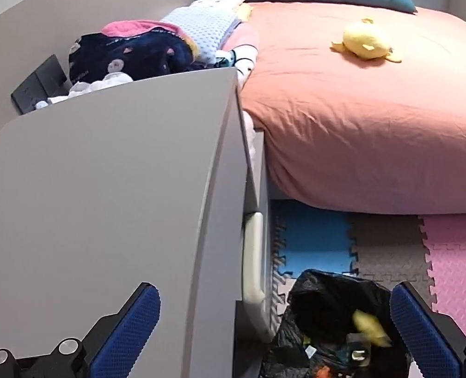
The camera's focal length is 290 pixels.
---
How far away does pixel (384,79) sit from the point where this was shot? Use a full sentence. In camera coordinates, pixel (384,79) has a depth of 795 millimetres.
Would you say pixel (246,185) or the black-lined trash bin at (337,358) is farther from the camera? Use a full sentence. Depth comparison of pixel (246,185) and the black-lined trash bin at (337,358): the farther is the black-lined trash bin at (337,358).
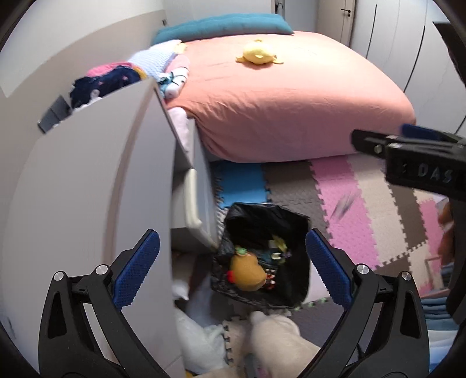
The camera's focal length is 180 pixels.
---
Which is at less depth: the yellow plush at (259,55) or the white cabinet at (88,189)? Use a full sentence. Comparing how far the yellow plush at (259,55) and the white cabinet at (88,189) are from the camera, the nearer is the white cabinet.
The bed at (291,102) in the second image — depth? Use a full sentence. From the lens, the bed at (291,102) in the second image is about 693 millimetres away.
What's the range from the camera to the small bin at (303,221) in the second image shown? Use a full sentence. The camera's distance to the small bin at (303,221) in the second image shown comes out to 639 millimetres.
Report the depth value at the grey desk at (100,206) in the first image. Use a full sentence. Along the camera's viewing axis, the grey desk at (100,206) in the first image is 235 millimetres out.
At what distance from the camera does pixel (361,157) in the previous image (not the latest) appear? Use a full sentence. The z-distance from the camera to pixel (361,157) in the previous image (not the latest) is 757 millimetres.
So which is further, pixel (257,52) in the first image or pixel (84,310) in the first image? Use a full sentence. For pixel (257,52) in the first image versus pixel (84,310) in the first image, the deeper object is pixel (257,52) in the first image.
